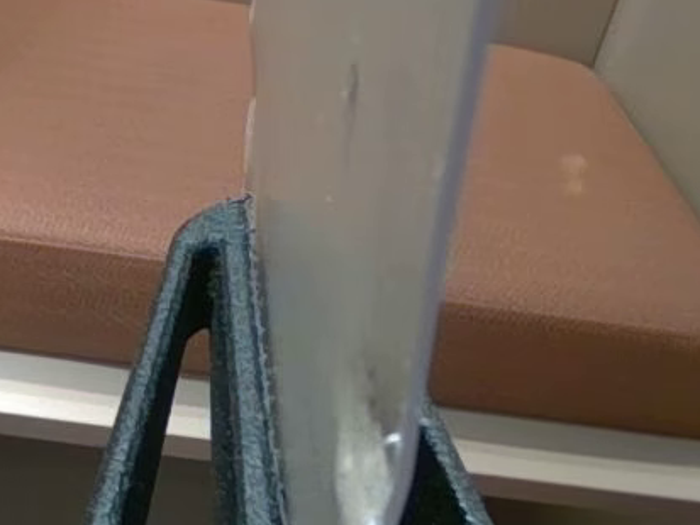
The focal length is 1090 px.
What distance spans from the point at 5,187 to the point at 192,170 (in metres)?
0.130

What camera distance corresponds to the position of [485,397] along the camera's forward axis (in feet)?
2.408

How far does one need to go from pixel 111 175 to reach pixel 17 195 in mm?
69

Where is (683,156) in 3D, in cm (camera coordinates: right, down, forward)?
(25.2, -8.2, 91.4)

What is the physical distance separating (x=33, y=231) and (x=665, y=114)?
0.551m

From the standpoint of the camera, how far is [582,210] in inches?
32.14

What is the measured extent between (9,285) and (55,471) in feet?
1.485

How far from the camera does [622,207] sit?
838mm

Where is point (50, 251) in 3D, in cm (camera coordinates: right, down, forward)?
(-18.2, -0.7, 64.2)

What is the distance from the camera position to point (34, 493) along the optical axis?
102.2 centimetres

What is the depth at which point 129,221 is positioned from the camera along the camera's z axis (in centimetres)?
66.5

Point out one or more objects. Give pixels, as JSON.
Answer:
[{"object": "sign", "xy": [368, 75]}]

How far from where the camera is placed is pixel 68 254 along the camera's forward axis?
0.644 m

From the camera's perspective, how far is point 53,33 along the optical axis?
873mm

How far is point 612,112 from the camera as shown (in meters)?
0.994
